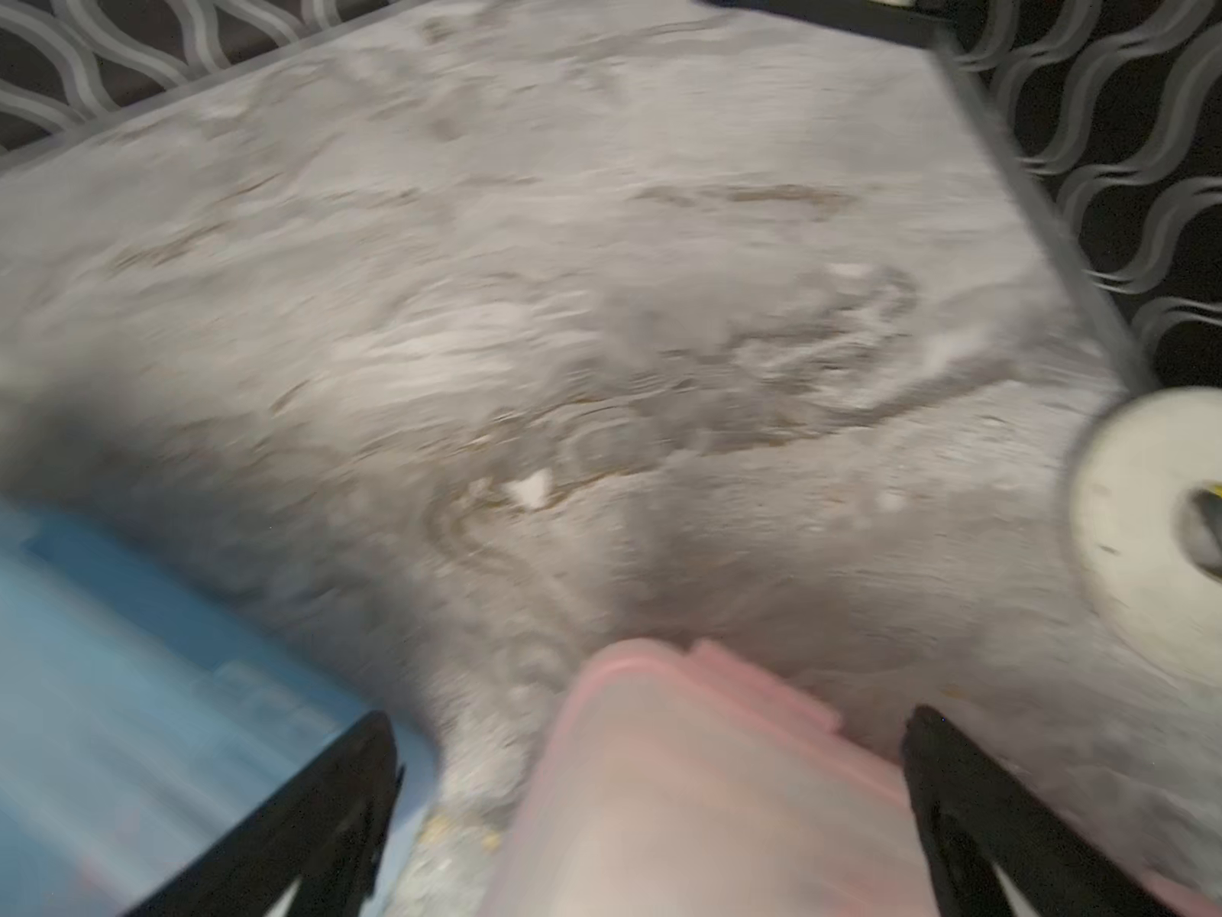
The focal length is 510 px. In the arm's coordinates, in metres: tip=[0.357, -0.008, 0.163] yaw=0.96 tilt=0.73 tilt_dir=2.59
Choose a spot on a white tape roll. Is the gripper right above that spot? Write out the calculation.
White tape roll: pixel (1221, 539)
Going straight down, the gripper lands at: (676, 660)
Error right in the picture ≈ 0.251 m
Error up in the picture ≈ 0.053 m
Picture right, in the arm's axes = (cos(yaw), sin(yaw)) = (cos(0.96), sin(0.96)) = (0.574, 0.819)
Picture up, in the arm's axes = (-sin(yaw), cos(yaw)) = (-0.819, 0.574)
Move = error right × picture right + error up × picture up = 0.251 × (0.574, 0.819) + 0.053 × (-0.819, 0.574) = (0.101, 0.236) m
New position = tip + move = (0.357, -0.008) + (0.101, 0.236) = (0.458, 0.228) m
Distance to move = √(0.101² + 0.236²) = 0.257 m
Lined up (within 0.02 m)? 0.257 ≥ 0.02, so no
